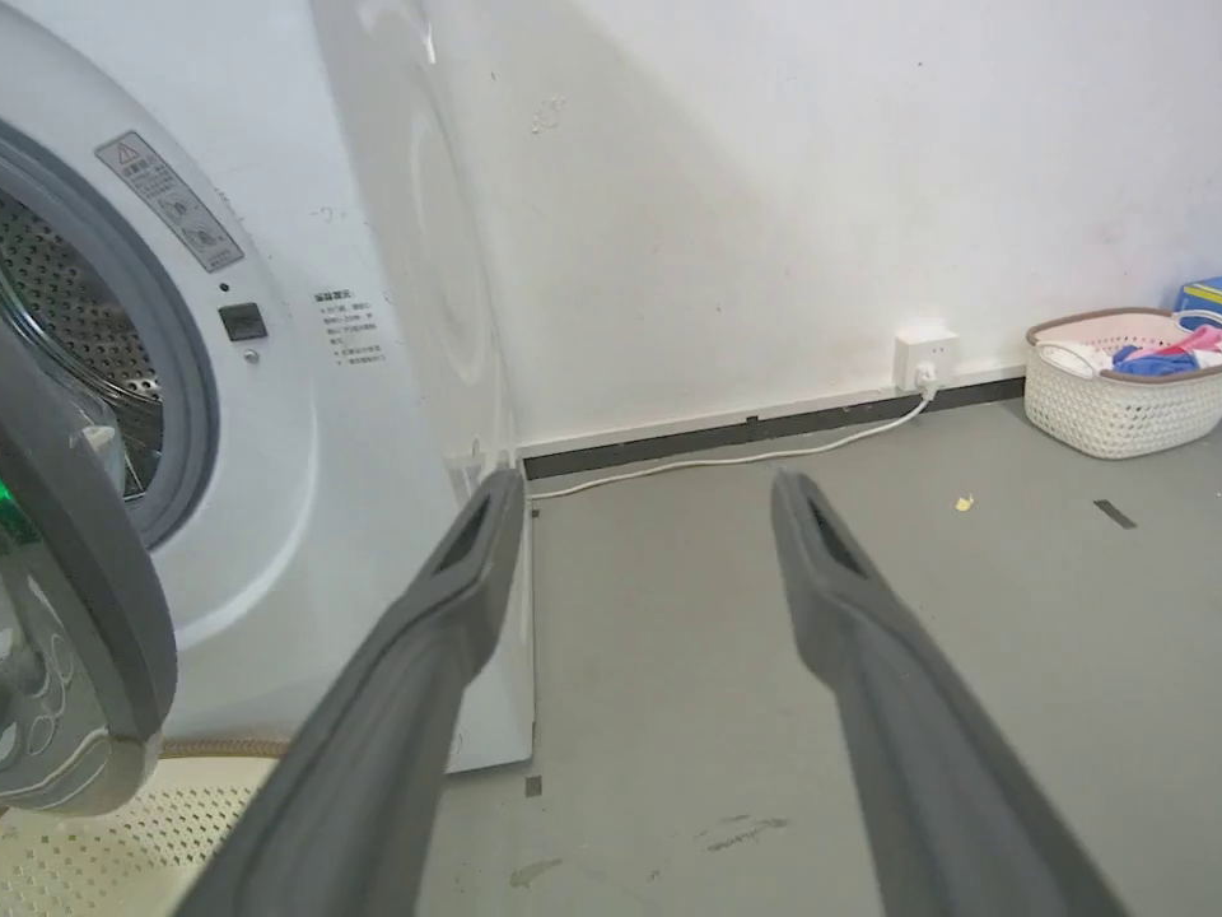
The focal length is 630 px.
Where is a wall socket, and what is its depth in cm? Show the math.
Pixel: (924, 345)
Edges: (894, 358), (959, 358)
Span in the image = 959 - 894 = 65 px
Real span ≈ 10.8 cm
Distance from the camera = focal length × real span / span in the image = 630 × 10.8 / 65 = 104.7 cm
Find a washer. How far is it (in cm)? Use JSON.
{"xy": [99, 144], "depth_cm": 32.1}
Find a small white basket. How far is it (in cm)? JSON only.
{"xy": [1123, 415], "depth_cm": 89.6}
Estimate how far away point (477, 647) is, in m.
0.086
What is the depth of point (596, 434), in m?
1.051
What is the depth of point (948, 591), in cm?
76.4
